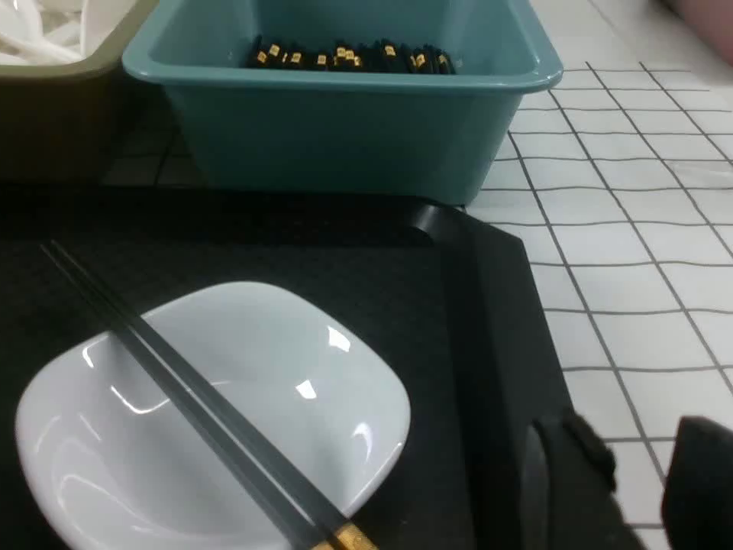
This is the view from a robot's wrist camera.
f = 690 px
How far back from the lens is the surface at (390,285), in centimetres? Format: JSON
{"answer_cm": 37.3}

Tell me how far it is between the surface at (433,31) and the surface at (390,285). Use centimetres. Format: JSON
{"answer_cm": 32.0}

What distance separates the surface at (198,242) from the camera, in centimetres? Format: JSON
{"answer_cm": 39.4}

What depth does the camera see the surface at (510,418) at, in centimetres? Format: JSON
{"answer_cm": 27.1}

From this vantage point, how far off is the surface at (624,407), in centimetres? Format: JSON
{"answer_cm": 31.3}

Compute the depth of the surface at (148,199) in camera coordinates. Use centimetres. Format: JSON
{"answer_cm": 40.6}

How far is the surface at (433,31) from me, looking through this camera, in centimetres? Format: JSON
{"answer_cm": 60.5}

